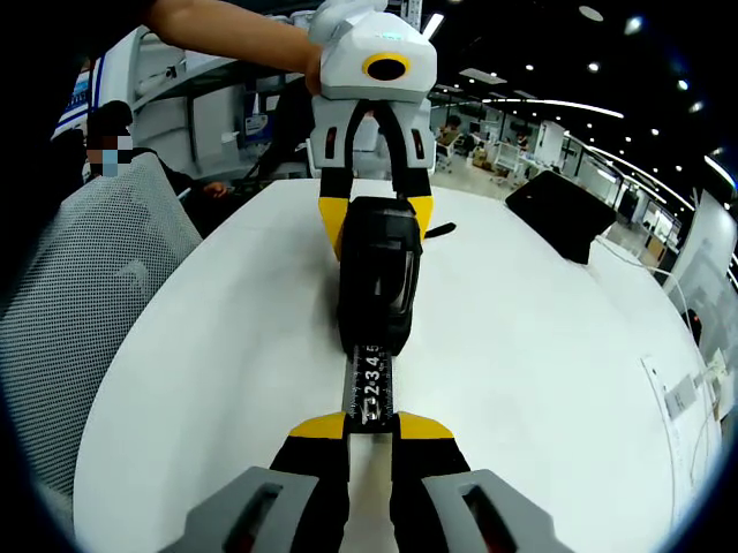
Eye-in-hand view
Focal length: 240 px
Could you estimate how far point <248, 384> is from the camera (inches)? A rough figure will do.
Approx. 5 in
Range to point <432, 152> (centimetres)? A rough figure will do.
Approx. 17 cm
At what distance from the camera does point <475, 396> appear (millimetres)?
Approx. 142 mm
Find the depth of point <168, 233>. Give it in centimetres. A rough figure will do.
Approx. 23 cm
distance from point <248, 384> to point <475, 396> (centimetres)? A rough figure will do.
Approx. 15 cm
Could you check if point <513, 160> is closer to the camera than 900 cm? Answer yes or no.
Yes
